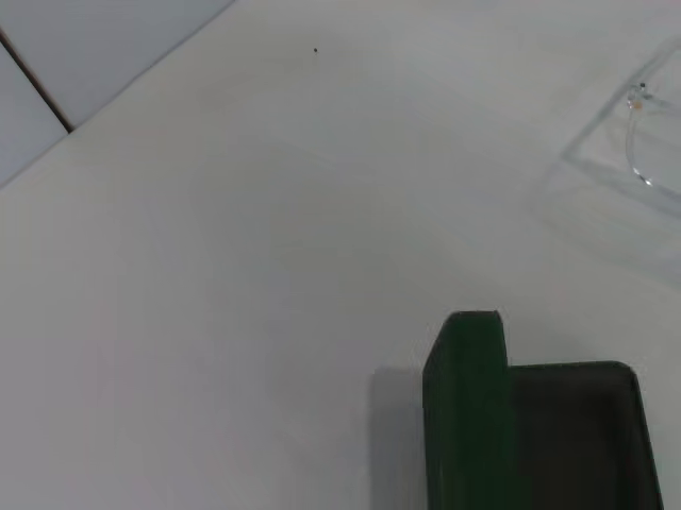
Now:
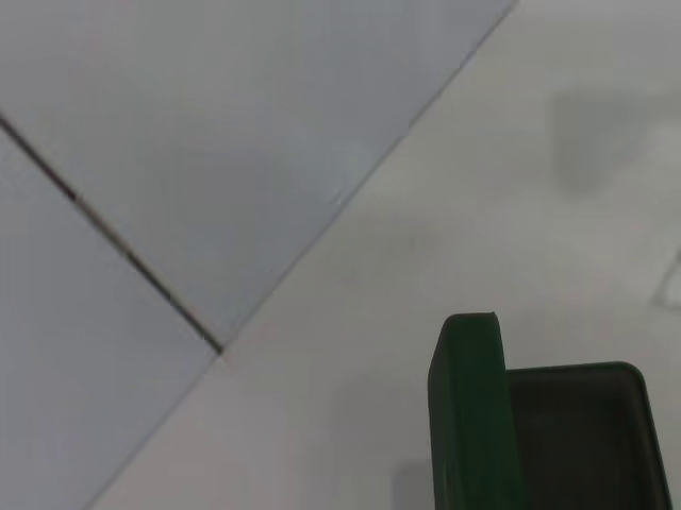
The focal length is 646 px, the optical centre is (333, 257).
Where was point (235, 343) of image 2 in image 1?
[90, 124]
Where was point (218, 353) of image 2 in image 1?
[68, 132]
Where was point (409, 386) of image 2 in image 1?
[288, 206]
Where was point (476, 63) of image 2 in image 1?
out of view
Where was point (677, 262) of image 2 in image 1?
[596, 120]
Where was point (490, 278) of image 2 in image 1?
[398, 105]
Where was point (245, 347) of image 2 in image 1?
[101, 135]
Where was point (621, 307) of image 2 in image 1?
[530, 157]
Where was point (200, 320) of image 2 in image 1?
[46, 88]
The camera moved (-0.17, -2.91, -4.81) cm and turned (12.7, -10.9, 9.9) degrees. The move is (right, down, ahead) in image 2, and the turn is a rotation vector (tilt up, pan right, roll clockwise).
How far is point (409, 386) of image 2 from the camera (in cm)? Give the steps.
In image 1: (288, 206)
Lens distortion: small
With the camera's turn undone = (288, 206) rotated by (-12.7, 10.9, -9.9) degrees = (416, 348)
Disparity in y = 348 - 386 = -38 px
Pixels from centre = 348 - 257 = 91 px
Depth = (focal length · move down - pixels from centre · move ahead) / disparity = (646 · (-2.91) - 91 · (-4.81)) / (-38) = (-1879.86 - (-437.71)) / (-38) = -1442.15 / (-38) = 38.0 cm
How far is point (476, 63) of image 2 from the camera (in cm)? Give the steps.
In image 1: out of view, so can't triangulate
Estimated depth ≈ 53.9 cm
